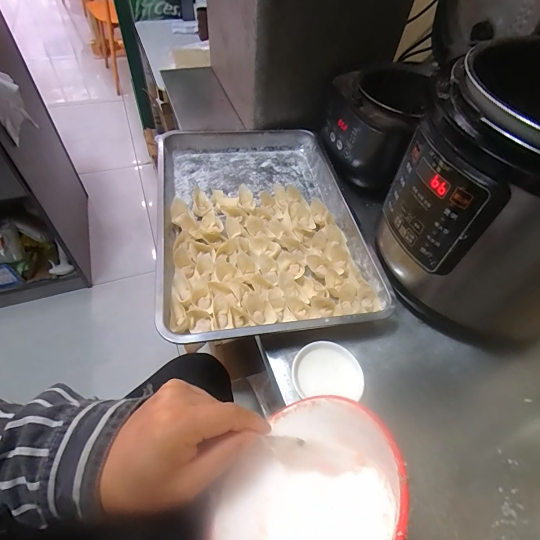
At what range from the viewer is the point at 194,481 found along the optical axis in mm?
236

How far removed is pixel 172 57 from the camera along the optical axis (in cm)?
100.1

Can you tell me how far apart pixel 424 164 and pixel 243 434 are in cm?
34.1

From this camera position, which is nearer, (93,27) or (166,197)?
(166,197)

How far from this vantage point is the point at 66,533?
0.363 meters

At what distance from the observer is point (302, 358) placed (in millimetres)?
444

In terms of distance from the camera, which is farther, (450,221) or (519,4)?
(519,4)

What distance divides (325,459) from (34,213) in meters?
1.299

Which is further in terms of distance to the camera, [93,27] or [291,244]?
[93,27]

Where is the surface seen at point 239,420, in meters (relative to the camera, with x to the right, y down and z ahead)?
(-0.023, 0.115, 0.250)

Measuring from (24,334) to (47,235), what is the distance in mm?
387

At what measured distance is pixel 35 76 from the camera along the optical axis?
6.503ft

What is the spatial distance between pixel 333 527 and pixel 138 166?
188.2cm

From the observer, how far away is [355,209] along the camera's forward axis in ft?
2.237

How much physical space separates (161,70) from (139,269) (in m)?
0.795

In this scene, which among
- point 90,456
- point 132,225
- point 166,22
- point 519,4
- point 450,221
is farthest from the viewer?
point 132,225

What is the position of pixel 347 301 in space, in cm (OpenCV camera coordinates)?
(11.7, 4.8, 49.4)

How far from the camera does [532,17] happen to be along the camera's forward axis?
0.470 metres

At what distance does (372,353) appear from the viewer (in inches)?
18.54

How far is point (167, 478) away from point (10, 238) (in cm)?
125.1

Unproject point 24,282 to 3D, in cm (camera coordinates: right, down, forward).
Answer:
(-85.2, 4.4, 113.6)

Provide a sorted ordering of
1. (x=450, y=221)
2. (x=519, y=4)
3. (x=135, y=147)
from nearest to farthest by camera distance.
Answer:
(x=450, y=221) < (x=519, y=4) < (x=135, y=147)

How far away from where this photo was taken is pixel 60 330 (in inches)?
50.35
